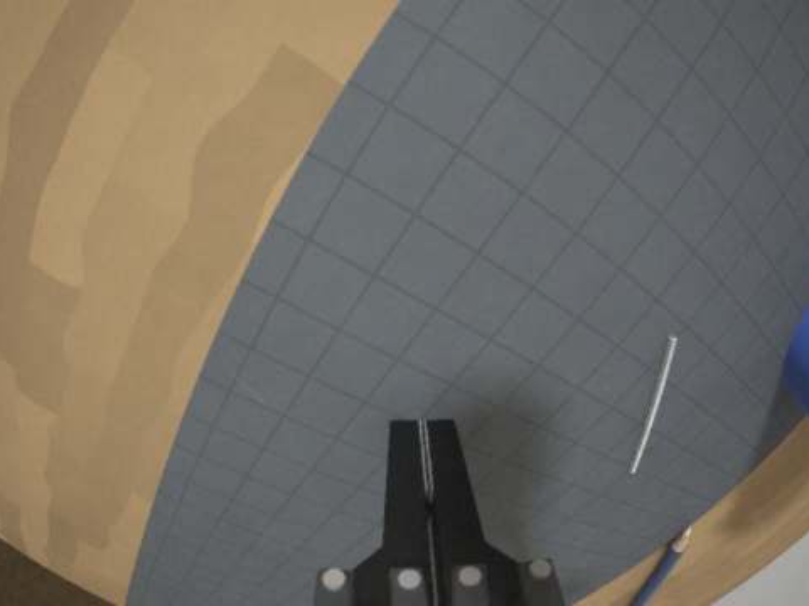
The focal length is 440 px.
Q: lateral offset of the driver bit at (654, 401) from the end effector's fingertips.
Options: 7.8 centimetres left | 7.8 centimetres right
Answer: 7.8 centimetres right
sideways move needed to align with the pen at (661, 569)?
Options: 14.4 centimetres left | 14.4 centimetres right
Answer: 14.4 centimetres right
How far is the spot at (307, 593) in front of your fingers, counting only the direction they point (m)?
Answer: 0.007 metres
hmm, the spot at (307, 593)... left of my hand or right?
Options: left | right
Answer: left
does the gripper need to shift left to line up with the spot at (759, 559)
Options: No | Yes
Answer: No
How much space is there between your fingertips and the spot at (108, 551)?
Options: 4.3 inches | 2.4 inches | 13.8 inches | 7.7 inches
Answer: 7.7 inches
